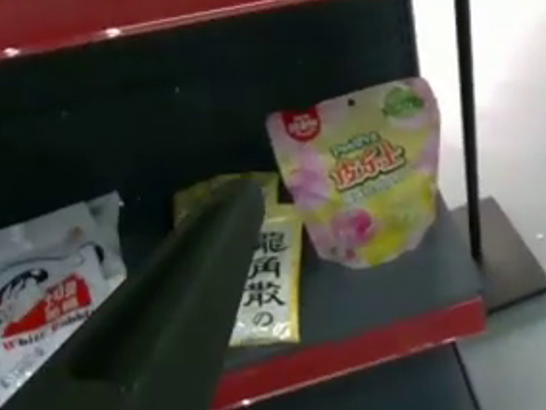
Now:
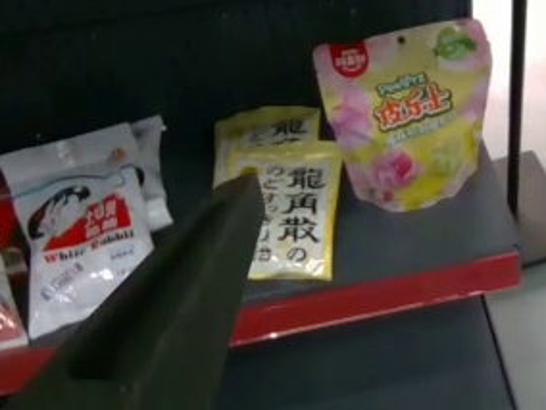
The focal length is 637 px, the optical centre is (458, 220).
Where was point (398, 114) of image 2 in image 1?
[354, 173]
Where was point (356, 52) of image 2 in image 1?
[308, 117]
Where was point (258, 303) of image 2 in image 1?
[231, 369]
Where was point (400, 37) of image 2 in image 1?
[350, 100]
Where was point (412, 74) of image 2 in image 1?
[364, 134]
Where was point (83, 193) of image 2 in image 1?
[41, 276]
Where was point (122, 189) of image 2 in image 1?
[81, 268]
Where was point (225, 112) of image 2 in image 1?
[183, 183]
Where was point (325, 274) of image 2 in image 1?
[293, 336]
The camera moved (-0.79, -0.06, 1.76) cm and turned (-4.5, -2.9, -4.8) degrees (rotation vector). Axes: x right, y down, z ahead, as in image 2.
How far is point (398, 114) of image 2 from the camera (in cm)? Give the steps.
Match in image 1: (354, 173)
Lens distortion: small
Without the rotation = (354, 173) rotated by (4.5, 2.9, 4.8) degrees = (392, 116)
Parallax in x = 392 - 398 = -6 px, too small to triangulate
Depth by eye ≈ 64.3 cm
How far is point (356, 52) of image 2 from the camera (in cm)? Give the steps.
Match in image 1: (308, 117)
Lens distortion: small
Without the rotation = (308, 117) rotated by (4.5, 2.9, 4.8) degrees = (351, 55)
Parallax in x = 351 - 356 = -5 px, too small to triangulate
Depth by eye ≈ 60.1 cm
